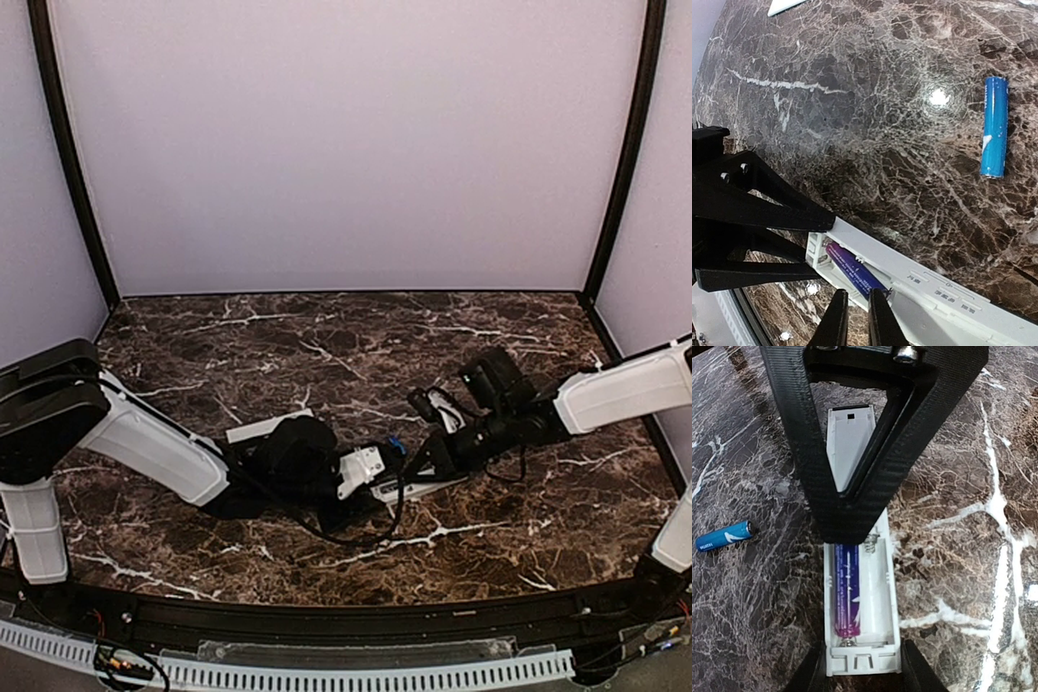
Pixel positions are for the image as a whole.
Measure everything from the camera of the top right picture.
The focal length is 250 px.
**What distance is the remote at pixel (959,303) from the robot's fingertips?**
approx 4.2 cm

